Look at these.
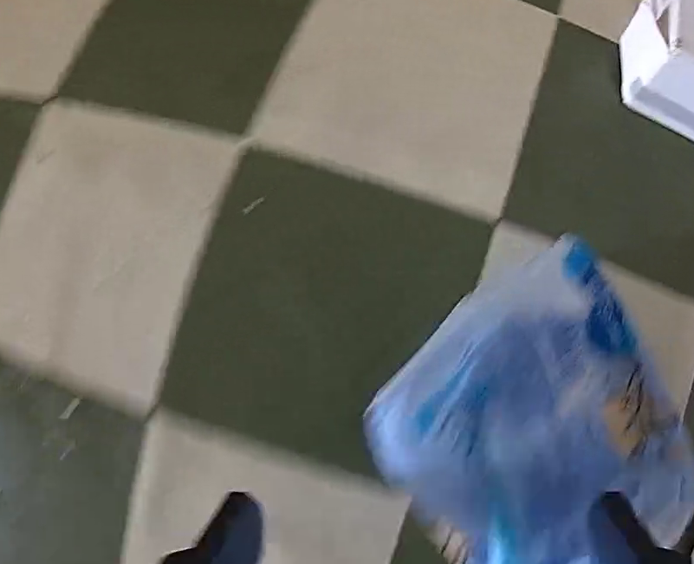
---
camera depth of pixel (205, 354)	155 mm.
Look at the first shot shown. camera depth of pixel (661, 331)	156 mm.
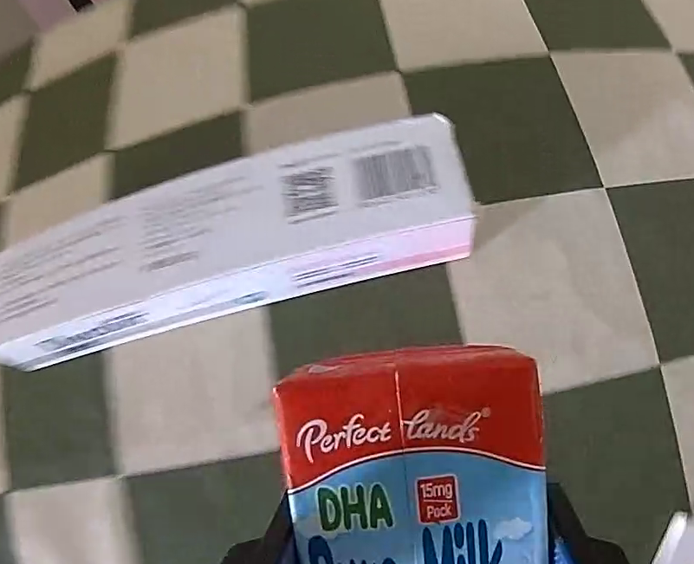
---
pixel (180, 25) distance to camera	372 mm.
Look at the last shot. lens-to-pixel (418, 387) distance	98 mm.
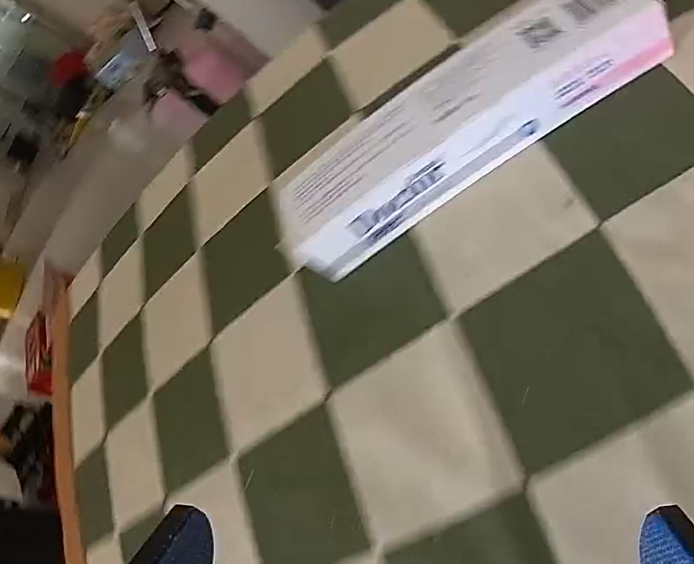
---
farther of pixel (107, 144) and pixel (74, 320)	Pixel (107, 144).
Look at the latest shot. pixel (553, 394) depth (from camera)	215 mm.
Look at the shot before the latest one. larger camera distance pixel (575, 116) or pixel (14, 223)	Pixel (14, 223).
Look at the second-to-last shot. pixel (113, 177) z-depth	332 mm.
